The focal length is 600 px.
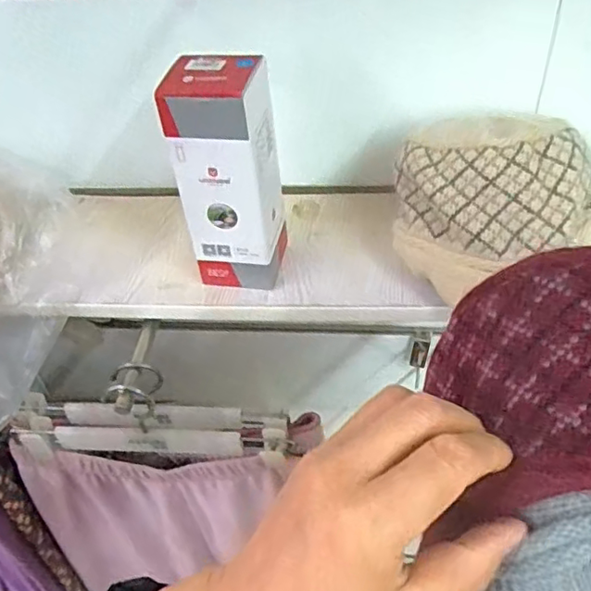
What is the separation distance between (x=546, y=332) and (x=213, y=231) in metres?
0.35

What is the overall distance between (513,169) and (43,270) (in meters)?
0.46

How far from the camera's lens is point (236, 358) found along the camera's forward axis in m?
1.05

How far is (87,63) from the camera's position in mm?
661

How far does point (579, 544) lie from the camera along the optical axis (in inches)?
10.24

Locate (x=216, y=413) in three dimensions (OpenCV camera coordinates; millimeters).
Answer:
(-86, 129, 653)

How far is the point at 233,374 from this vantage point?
3.506 ft

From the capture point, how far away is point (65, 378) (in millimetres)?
1034

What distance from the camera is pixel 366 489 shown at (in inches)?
9.56

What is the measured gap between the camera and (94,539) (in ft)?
2.54

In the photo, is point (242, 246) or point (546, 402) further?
point (242, 246)

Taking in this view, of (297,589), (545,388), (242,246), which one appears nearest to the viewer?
(297,589)

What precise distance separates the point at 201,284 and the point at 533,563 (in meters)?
0.43

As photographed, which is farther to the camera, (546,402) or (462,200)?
(462,200)

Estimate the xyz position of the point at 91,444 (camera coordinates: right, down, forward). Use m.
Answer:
(-0.218, 0.159, 0.638)

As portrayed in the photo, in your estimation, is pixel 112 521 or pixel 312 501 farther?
pixel 112 521

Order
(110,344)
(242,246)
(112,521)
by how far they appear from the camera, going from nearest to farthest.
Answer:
(242,246) < (112,521) < (110,344)

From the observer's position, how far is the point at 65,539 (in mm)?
775

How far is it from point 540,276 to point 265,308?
34.3cm

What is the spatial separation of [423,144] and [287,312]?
0.21m

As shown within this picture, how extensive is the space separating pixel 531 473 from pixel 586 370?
52mm

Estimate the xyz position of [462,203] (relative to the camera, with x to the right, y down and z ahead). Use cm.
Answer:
(14.7, -8.1, 52.5)

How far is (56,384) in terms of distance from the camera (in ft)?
3.41
